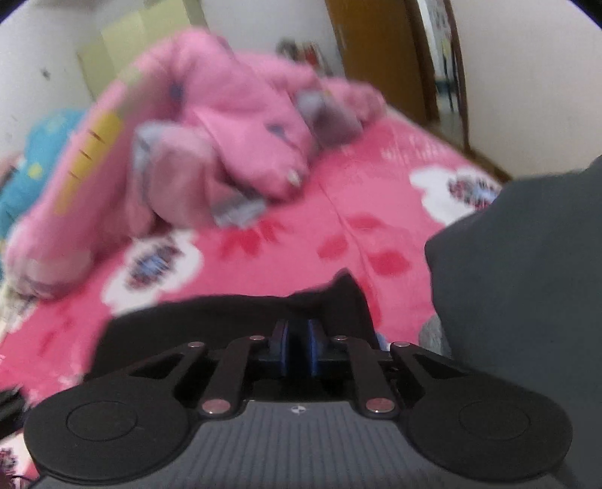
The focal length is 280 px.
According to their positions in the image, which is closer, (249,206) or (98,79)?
(249,206)

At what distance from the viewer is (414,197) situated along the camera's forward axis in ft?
1.31

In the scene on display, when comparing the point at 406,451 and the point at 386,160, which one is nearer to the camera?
the point at 406,451

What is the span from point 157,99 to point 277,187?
384 mm

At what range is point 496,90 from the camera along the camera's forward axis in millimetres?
961

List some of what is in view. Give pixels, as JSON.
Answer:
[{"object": "grey cloth", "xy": [527, 263]}]

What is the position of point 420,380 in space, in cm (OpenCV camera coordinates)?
(3.2, 3.2, 6.4)

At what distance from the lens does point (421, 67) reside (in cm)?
174.7

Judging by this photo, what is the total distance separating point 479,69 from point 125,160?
1.66 m

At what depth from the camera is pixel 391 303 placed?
27.1cm

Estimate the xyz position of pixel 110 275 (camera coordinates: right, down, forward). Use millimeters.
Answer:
(-395, 33, 498)

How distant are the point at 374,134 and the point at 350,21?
1484 millimetres

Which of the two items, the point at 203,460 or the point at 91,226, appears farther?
the point at 91,226

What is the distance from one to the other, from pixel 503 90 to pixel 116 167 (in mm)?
1569

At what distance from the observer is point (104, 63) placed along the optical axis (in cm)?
139.1

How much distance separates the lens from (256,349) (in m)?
0.09

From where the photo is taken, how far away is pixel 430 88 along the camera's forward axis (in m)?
1.87

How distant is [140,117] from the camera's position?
486mm
